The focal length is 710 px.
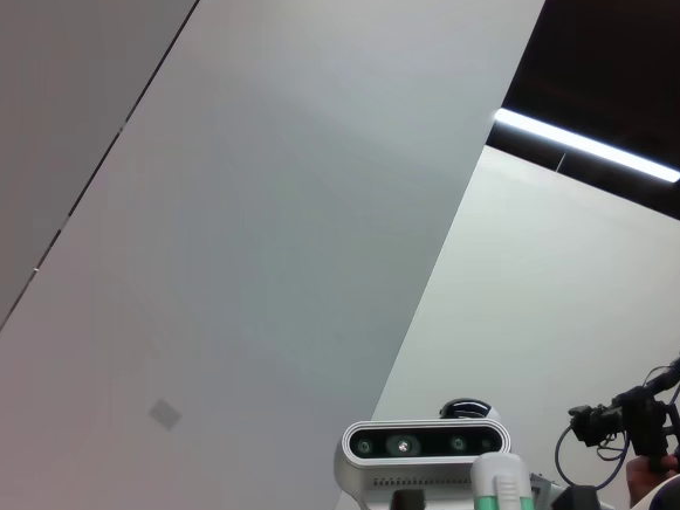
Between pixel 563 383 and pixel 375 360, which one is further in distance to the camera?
pixel 563 383

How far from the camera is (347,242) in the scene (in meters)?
0.803

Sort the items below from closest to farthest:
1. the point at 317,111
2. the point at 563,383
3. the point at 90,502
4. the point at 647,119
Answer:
the point at 90,502 → the point at 317,111 → the point at 563,383 → the point at 647,119

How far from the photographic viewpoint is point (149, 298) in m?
0.772

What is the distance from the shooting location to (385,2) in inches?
35.26

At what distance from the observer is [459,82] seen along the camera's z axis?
34.20 inches

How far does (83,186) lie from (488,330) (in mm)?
2522

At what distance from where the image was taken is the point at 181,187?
811mm

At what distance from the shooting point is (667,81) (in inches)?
124.65

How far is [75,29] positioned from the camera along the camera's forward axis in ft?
2.210

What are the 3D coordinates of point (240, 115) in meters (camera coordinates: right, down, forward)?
(-0.116, -0.164, 0.841)

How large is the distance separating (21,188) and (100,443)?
265mm

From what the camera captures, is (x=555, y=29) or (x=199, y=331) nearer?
(x=199, y=331)

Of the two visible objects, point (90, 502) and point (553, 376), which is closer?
point (90, 502)

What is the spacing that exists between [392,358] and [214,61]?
0.410 meters

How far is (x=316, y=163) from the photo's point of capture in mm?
829

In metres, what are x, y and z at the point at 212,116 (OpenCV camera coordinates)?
(-0.149, -0.162, 0.838)

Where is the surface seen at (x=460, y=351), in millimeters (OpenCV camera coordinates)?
(520, 418, 3068)

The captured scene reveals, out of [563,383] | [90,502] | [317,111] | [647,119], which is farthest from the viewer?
[647,119]

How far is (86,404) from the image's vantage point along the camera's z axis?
0.736m

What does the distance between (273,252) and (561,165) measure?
3.231 metres

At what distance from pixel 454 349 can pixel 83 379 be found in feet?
8.082

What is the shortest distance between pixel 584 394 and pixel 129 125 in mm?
2672
